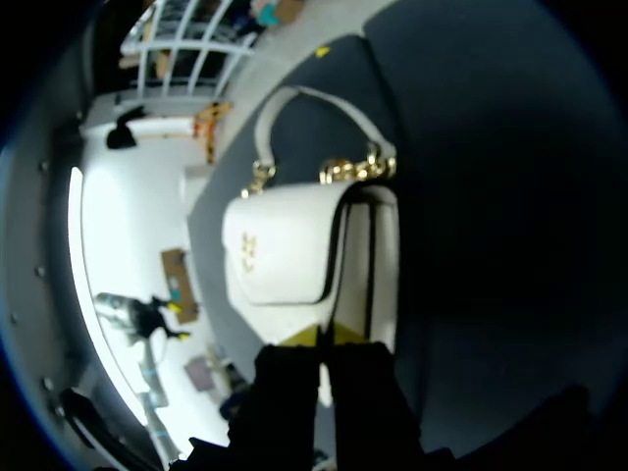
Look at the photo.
1. Is the distance from the camera to the point at (183, 284) smaller than the distance from the camera to the point at (352, 137)?
No.
2. I want to know how far the point at (196, 171) is from the camera. Measure in metres. Tell me briefly.
2.31 meters, roughly.
3. does the point at (163, 139) exceed 1 meter in distance from the camera
Yes.
